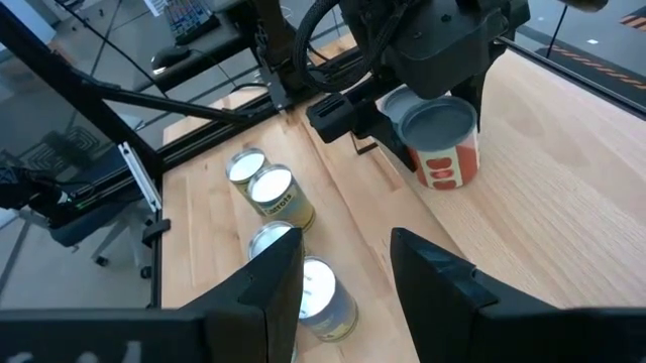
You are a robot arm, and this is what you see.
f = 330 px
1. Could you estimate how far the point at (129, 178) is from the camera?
Looks like 737 millimetres.
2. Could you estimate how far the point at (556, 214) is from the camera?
Looks like 258 millimetres.
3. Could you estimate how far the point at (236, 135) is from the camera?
Looks like 740 millimetres.
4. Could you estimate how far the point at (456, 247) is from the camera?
Looks like 272 millimetres.
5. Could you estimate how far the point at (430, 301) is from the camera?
Looks like 76 millimetres.
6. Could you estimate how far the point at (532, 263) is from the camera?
Looks like 241 millimetres.
